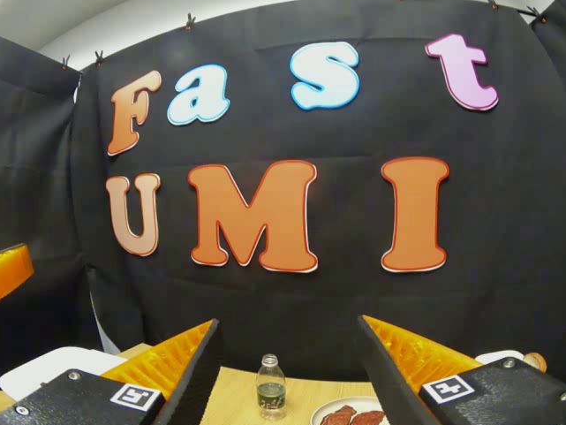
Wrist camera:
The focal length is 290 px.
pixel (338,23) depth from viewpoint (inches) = 25.8
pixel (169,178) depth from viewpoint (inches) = 30.8
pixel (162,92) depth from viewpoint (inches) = 30.7
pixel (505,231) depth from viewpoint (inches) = 21.1
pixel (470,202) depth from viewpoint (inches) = 22.4
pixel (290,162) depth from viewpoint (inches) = 27.1
